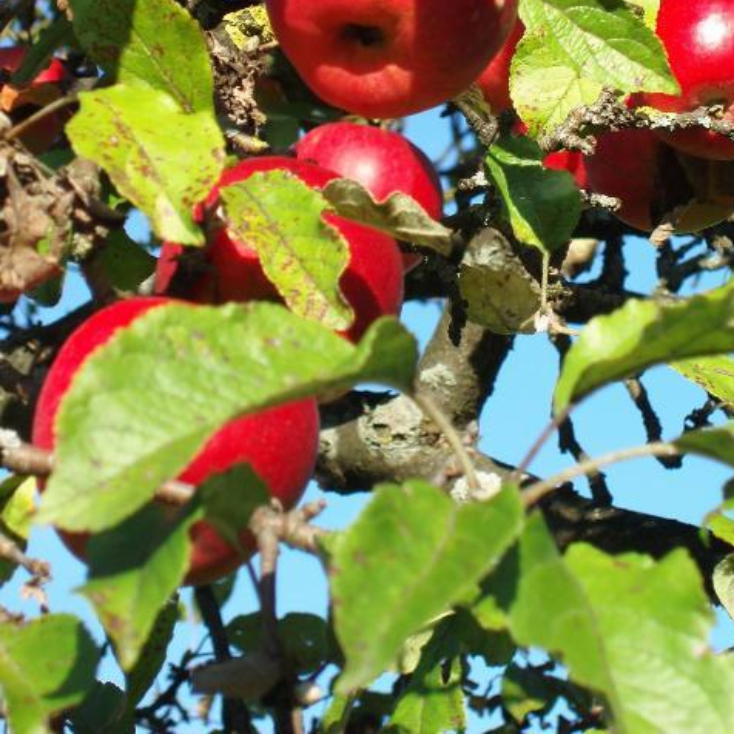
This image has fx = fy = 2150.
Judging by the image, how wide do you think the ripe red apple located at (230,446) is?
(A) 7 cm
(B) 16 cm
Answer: A
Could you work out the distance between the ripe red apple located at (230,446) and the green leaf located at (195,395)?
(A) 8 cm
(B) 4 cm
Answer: A
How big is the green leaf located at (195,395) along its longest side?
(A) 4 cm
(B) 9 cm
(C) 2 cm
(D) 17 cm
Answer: B
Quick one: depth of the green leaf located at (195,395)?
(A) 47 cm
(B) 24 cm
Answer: A
